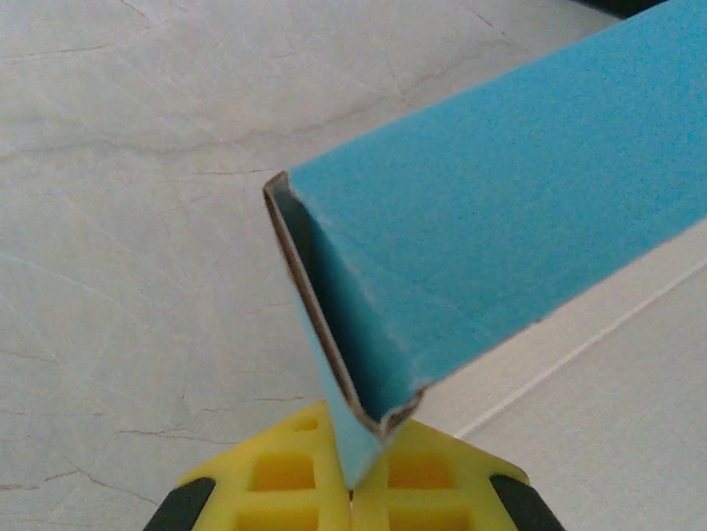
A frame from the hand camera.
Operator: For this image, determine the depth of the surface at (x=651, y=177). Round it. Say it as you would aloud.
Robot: Six centimetres.
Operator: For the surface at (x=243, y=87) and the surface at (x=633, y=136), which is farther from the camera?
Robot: The surface at (x=243, y=87).
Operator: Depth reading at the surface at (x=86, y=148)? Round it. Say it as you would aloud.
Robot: Seventeen centimetres.
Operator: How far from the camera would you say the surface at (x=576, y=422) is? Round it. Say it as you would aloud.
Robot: Seventeen centimetres.
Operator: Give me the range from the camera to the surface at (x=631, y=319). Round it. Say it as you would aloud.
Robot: Eighteen centimetres.
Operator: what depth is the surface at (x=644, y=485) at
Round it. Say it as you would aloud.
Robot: Sixteen centimetres.
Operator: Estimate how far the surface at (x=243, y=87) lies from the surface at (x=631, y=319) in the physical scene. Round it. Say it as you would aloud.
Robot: Nineteen centimetres.
